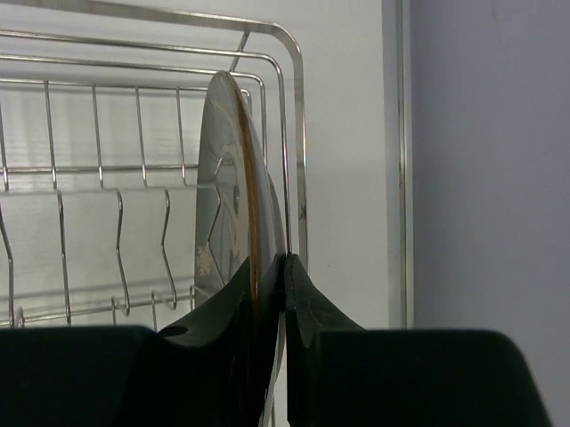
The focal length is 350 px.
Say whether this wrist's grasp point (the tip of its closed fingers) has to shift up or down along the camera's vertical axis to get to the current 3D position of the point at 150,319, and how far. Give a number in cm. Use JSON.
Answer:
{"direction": "down", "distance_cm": 7.2}

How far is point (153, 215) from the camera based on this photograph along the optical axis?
300mm

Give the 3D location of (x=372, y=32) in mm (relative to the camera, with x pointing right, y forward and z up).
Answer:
(89, 360, 190)

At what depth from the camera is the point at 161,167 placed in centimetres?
29.5

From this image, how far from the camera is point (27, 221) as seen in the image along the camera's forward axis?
26.8cm

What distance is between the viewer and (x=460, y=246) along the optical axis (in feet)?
1.235

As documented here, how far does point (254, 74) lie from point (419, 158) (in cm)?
21.9

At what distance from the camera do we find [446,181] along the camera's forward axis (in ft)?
1.260

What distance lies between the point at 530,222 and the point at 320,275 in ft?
0.643

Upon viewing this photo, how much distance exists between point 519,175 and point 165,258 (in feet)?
1.052

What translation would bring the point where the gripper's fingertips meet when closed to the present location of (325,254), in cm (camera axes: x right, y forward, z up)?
(4.5, 21.4, -2.1)

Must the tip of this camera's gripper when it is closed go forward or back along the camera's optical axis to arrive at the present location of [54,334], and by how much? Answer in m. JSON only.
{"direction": "back", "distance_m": 0.115}

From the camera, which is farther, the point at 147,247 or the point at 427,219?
the point at 427,219

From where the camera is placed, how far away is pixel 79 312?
11.14 inches

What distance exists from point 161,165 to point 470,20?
32.2 centimetres

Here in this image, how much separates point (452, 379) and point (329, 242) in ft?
1.094

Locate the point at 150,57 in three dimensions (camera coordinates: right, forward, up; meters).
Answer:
(-0.113, 0.288, 0.131)

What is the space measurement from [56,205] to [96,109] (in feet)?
0.270

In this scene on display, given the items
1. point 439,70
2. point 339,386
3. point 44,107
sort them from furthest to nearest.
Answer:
point 439,70, point 44,107, point 339,386

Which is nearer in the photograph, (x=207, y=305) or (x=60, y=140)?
(x=207, y=305)

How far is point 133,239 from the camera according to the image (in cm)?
29.6

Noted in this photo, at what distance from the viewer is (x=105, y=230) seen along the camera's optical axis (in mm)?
288

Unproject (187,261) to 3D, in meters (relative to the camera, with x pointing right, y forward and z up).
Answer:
(-0.088, 0.313, -0.040)

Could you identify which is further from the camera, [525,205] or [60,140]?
[525,205]

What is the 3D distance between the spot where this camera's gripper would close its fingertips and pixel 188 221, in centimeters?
18.1

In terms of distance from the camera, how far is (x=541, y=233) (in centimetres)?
29.8

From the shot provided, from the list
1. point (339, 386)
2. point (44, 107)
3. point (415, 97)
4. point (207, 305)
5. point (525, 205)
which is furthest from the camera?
point (415, 97)
